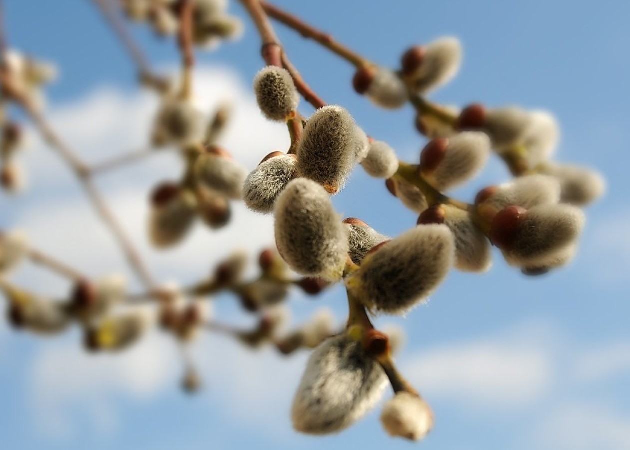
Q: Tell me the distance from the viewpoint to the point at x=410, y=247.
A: roughly 15.5 centimeters
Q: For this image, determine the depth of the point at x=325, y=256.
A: roughly 15.8 centimeters
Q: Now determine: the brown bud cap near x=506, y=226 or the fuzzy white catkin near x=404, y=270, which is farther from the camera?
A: the brown bud cap
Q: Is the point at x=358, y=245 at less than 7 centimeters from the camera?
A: no
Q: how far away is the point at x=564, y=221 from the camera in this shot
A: roughly 17.4 centimeters
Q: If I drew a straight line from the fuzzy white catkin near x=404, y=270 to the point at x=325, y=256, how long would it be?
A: roughly 1.3 centimeters
